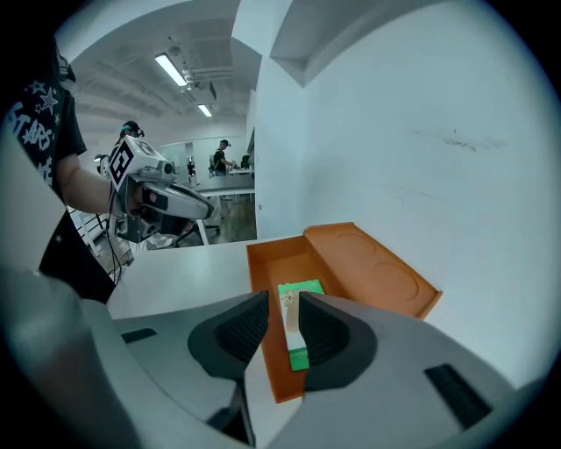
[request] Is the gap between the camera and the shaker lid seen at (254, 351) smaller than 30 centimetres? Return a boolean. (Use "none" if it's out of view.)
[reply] none
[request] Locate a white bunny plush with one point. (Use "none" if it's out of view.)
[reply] none
